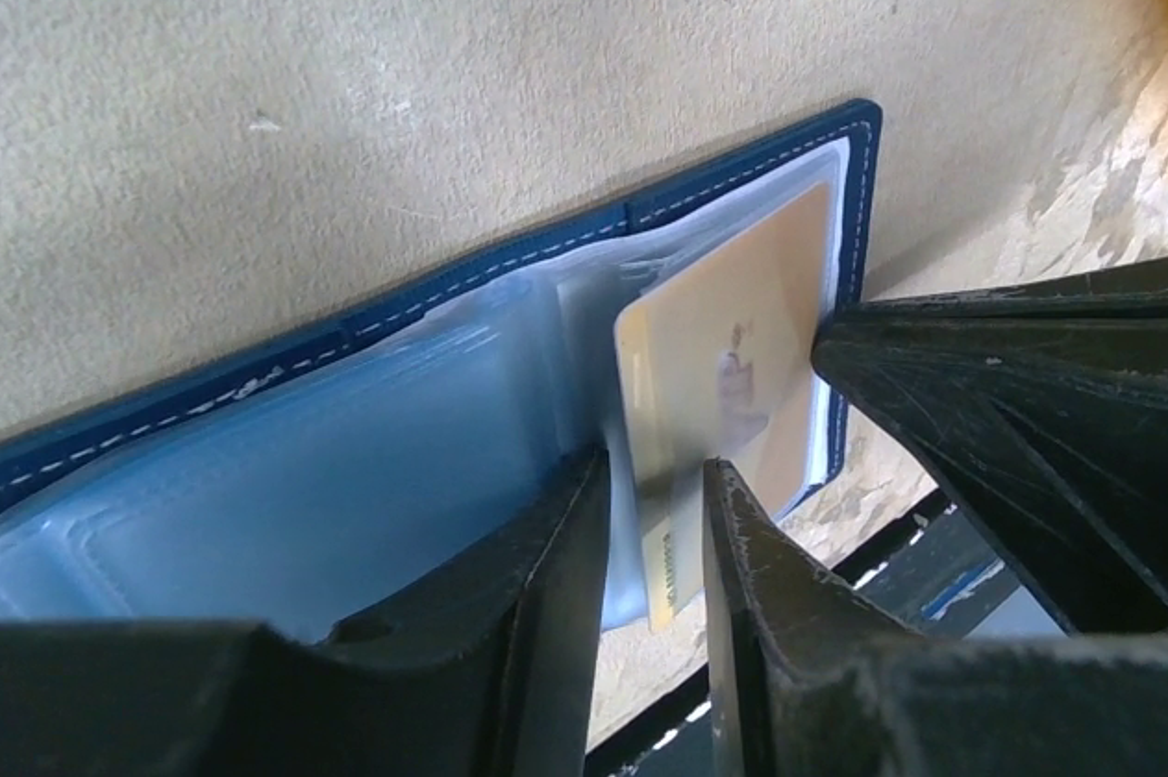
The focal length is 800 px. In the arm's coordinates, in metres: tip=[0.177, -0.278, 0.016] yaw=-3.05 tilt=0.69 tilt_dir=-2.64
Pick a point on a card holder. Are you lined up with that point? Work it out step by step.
Card holder: pixel (267, 511)
Going straight down, the gripper lands at: (649, 467)
Error right in the image ~ -0.060 m
Error up in the image ~ 0.022 m (as if seen from straight overhead; perspective puts the point's pixel below the landing spot)
Image right, in the arm's axes = (cos(yaw), sin(yaw)) = (cos(-3.05), sin(-3.05)) = (-0.996, -0.091)
Image up, in the arm's axes = (-sin(yaw), cos(yaw)) = (0.091, -0.996)
Move = error right * image right + error up * image up = -0.060 * (-0.996, -0.091) + 0.022 * (0.091, -0.996) = (0.062, -0.016) m
Target = tip + move = (0.177, -0.278) + (0.062, -0.016) = (0.239, -0.294) m
Distance to move = sqrt(0.062**2 + (-0.016)**2) = 0.064 m
Lined up (within 0.02 m)? 0.064 >= 0.02, so no
